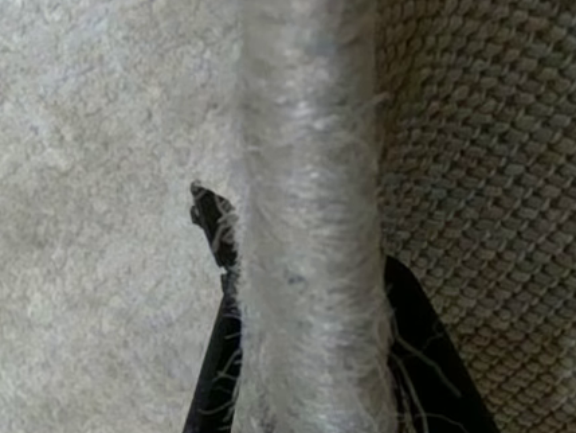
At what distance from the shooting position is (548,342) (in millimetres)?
133

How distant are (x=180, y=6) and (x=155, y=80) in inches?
0.78

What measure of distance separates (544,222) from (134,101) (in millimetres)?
128

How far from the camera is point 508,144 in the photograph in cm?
12.9

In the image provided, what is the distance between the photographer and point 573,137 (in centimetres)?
12.6

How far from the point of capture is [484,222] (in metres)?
0.132

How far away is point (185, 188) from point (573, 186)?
12.6 centimetres

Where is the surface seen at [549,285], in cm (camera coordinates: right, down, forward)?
(3.9, 1.1, 13.1)

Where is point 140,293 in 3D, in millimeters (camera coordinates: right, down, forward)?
(-42, 22, 249)

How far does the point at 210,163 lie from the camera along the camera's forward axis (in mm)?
231

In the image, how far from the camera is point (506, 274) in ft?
0.437

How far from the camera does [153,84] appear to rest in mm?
225

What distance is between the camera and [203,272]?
0.243 metres

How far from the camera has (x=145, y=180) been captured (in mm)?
235

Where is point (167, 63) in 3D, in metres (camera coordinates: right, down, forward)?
(-0.030, -0.038, 0.222)
